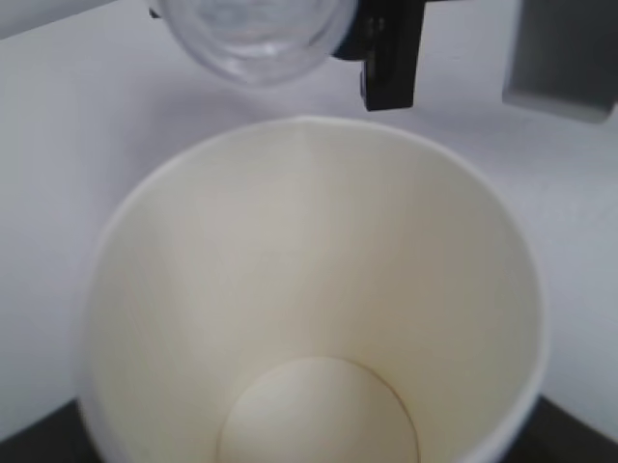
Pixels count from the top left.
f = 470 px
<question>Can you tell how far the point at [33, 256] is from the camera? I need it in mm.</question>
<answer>The point at [33, 256] sits about 228 millimetres away.</answer>
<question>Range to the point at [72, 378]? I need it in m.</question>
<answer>0.19 metres from the camera.</answer>
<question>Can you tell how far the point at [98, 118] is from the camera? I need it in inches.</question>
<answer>Looks like 12 inches.</answer>
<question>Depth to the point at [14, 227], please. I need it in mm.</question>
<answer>Somewhere near 240 millimetres.</answer>
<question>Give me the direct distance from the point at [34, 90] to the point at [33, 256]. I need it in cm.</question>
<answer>15 centimetres</answer>
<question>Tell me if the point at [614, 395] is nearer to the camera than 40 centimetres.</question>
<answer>Yes.</answer>
